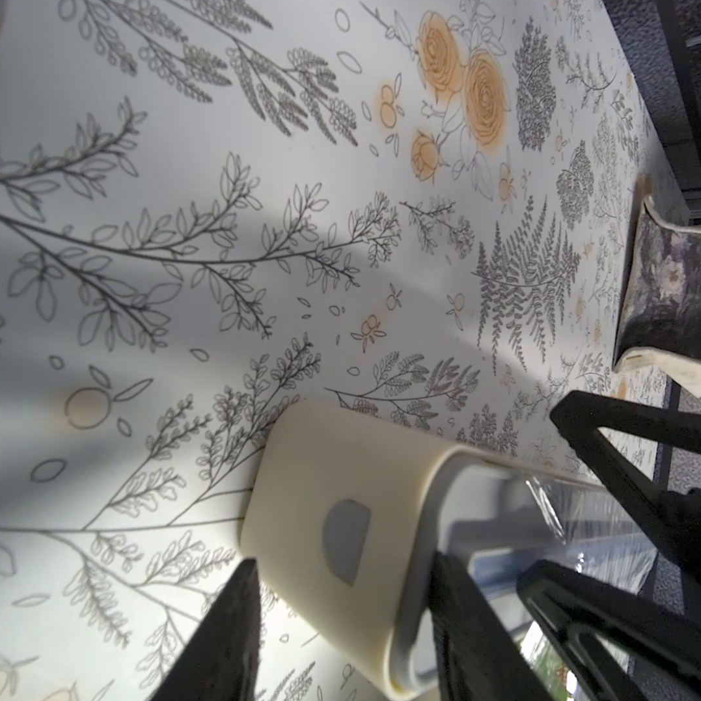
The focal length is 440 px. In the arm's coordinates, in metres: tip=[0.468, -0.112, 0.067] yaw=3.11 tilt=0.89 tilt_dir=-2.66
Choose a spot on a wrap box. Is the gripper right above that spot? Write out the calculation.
Wrap box: pixel (334, 481)
Spot straight below the gripper: (226, 505)
Offset right in the picture ≈ 0.012 m
Offset up in the picture ≈ 0.012 m
Picture right, in the arm's axes = (cos(yaw), sin(yaw)) = (cos(3.11), sin(3.11)) = (-1.000, 0.032)
Picture up, in the arm's axes = (-sin(yaw), cos(yaw)) = (-0.032, -1.000)
Move = offset right × picture right + offset up × picture up = 0.012 × (-1.000, 0.032) + 0.012 × (-0.032, -1.000) = (-0.012, -0.012) m
Goal = tip + move = (0.468, -0.112) + (-0.012, -0.012) = (0.456, -0.124) m
Distance to move = √((-0.012)² + (-0.012)²) = 0.017 m
Lined up (within 0.02 m)? 0.017 < 0.02, so yes
